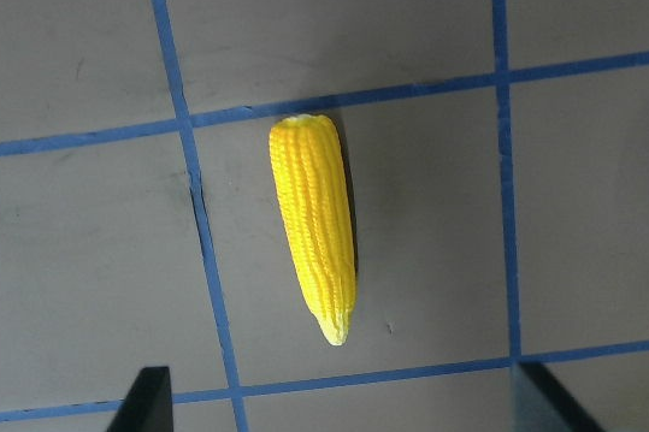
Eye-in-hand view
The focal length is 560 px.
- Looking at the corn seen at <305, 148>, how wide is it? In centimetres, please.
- Close to 4.7 centimetres.
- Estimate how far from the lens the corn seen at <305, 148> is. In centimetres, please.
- About 38.1 centimetres from the camera.
